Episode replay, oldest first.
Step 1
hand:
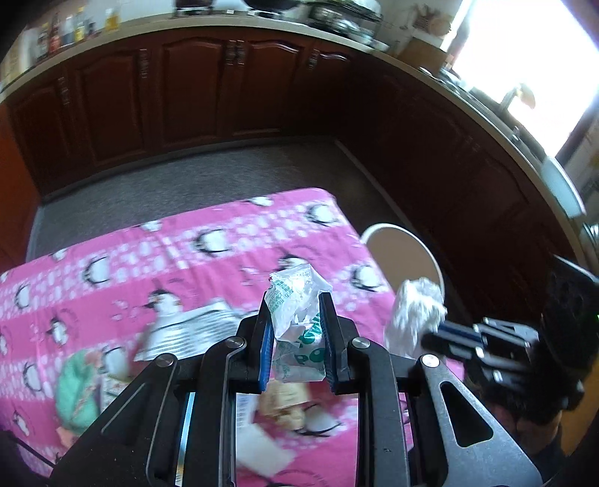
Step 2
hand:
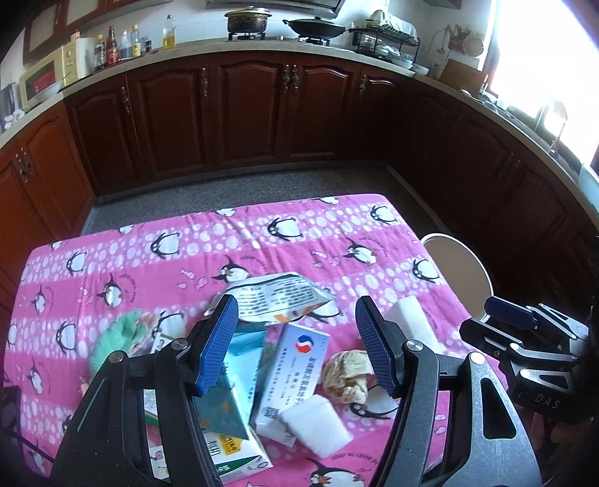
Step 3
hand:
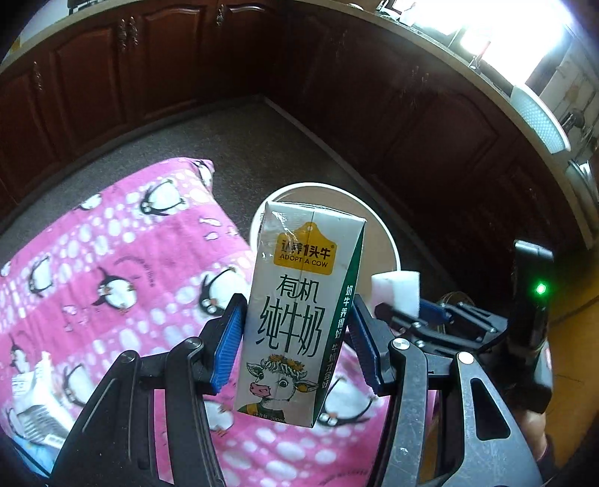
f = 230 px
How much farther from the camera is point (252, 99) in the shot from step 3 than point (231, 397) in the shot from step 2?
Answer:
110.1 cm.
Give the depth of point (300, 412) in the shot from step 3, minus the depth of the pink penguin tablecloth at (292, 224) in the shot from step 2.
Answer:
-27.6 cm.
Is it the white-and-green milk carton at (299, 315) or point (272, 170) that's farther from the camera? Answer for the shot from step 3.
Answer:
Point (272, 170).
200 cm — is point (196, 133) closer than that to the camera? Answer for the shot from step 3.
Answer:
Yes.
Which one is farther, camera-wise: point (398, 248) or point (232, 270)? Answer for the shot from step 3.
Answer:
Point (398, 248).
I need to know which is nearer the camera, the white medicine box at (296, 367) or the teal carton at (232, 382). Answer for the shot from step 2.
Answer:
The teal carton.
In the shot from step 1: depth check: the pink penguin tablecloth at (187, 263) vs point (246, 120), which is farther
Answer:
Point (246, 120).
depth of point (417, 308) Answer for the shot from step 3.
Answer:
About 19.2 cm.
